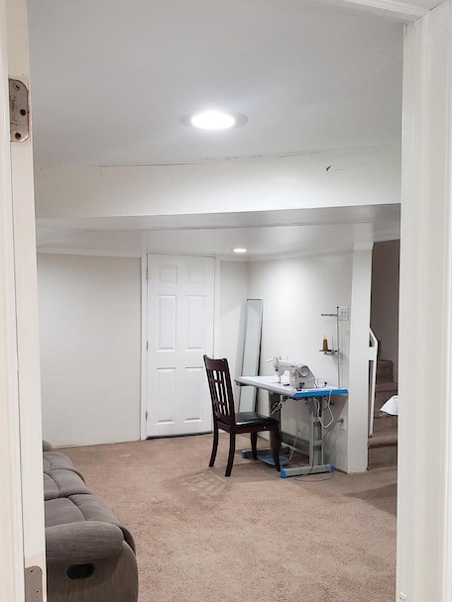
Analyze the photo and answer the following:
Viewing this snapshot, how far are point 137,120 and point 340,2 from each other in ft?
3.45

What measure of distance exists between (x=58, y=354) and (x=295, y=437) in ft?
8.73

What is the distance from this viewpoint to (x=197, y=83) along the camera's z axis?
1.71 meters

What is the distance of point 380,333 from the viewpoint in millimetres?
6953

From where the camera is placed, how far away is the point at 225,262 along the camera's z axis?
7.02 meters

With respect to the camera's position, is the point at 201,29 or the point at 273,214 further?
the point at 273,214

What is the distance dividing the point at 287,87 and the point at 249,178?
99 cm

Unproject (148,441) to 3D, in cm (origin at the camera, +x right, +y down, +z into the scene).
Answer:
(-88, 158, 644)

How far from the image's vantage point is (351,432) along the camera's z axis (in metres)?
5.22

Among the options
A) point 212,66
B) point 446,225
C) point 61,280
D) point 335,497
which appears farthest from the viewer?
point 61,280

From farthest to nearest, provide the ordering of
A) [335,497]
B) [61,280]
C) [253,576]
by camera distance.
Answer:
[61,280]
[335,497]
[253,576]

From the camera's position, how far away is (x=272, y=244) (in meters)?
5.19

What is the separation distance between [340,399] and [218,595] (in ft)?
8.90

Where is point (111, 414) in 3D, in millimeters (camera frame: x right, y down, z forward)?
(-1267, 1260, 6359)

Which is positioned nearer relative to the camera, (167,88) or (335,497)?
(167,88)

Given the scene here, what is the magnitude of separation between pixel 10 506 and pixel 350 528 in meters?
3.51

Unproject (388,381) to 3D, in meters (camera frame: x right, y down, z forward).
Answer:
(1.78, 0.89, 6.27)

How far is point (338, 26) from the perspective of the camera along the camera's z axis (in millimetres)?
1342

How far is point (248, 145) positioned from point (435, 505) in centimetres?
167

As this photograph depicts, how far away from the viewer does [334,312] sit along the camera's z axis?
18.3 ft

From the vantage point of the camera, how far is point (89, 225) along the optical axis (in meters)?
3.26

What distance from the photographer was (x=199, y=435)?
6773 mm

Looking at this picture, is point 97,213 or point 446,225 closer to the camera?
point 446,225
